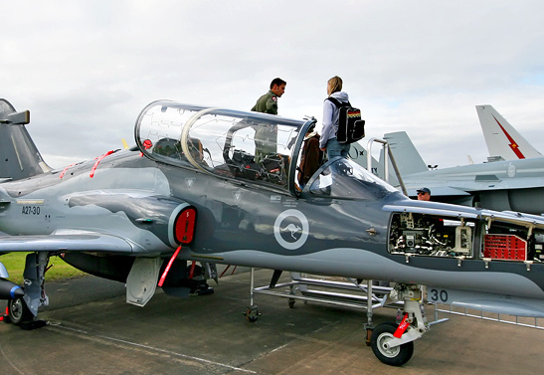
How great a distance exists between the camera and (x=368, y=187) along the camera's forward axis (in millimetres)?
5399

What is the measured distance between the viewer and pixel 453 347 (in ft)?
20.1

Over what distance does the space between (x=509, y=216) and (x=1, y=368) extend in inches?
204

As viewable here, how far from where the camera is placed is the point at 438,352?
588 centimetres

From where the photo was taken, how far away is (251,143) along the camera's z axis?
582cm

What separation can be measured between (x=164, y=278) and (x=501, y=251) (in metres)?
3.70

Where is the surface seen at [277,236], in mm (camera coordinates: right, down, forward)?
(38, 563, 5545)

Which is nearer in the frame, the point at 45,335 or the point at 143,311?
the point at 45,335

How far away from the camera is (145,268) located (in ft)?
21.6

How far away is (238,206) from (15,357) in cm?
308

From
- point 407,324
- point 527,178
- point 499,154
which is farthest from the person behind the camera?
point 499,154

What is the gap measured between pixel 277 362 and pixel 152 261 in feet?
7.95

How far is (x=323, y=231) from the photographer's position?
208 inches

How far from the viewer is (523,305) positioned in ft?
16.0

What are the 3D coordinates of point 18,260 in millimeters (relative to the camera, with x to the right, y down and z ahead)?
(-7308, 2095, 12748)

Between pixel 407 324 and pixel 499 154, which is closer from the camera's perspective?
pixel 407 324

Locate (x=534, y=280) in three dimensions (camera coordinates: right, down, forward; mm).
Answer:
(2257, 833, 4700)

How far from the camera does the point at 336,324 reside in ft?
23.0

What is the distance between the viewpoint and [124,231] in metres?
6.33

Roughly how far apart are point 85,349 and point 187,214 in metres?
2.05

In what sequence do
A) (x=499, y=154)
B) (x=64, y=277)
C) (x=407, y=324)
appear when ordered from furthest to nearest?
(x=499, y=154) > (x=64, y=277) > (x=407, y=324)

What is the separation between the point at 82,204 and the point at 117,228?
0.96 metres

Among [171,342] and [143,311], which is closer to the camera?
[171,342]
